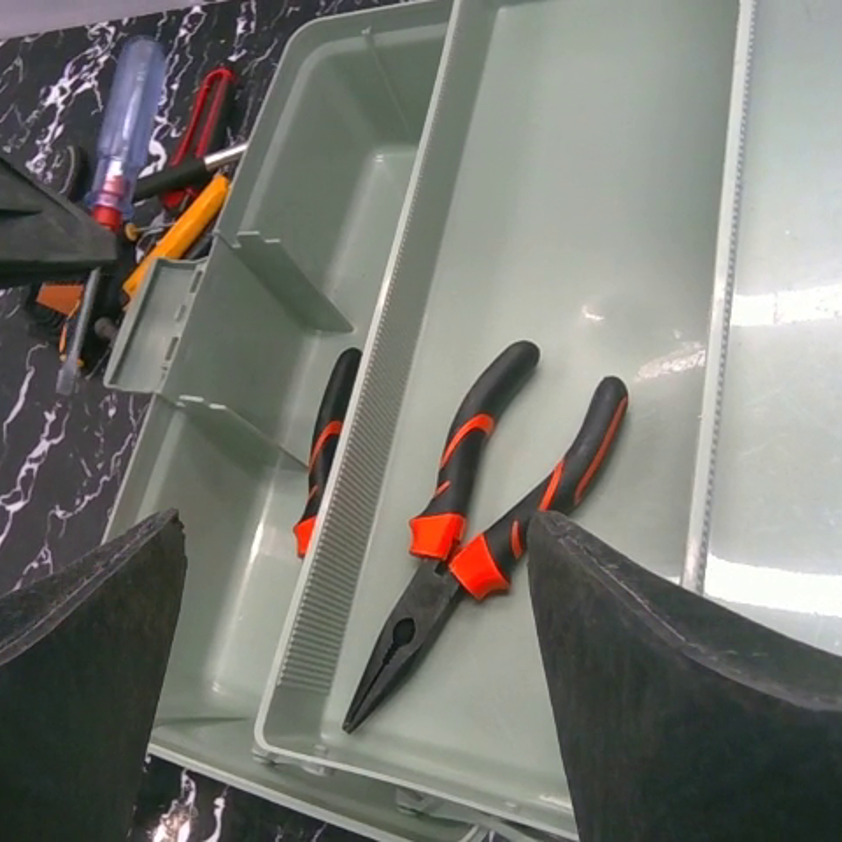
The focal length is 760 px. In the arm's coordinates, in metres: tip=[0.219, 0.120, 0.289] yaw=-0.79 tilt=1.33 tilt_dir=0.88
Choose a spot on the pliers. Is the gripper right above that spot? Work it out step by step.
Pliers: at (472, 570)
Where the gripper would land: (494, 641)
Error right in the picture: about -0.003 m
Error up in the picture: about 0.023 m
Picture right, in the arm's axes = (cos(yaw), sin(yaw)) = (cos(-0.79), sin(-0.79)) = (0.704, -0.710)
Picture up, in the arm's axes = (-sin(yaw), cos(yaw)) = (0.710, 0.704)
Move = error right * picture right + error up * picture up = -0.003 * (0.704, -0.710) + 0.023 * (0.710, 0.704) = (0.014, 0.018) m
New position = tip + move = (0.219, 0.120) + (0.014, 0.018) = (0.233, 0.138) m
Distance to move = sqrt(0.014^2 + 0.018^2) = 0.023 m
Lined up (within 0.02 m)? 0.023 >= 0.02, so no
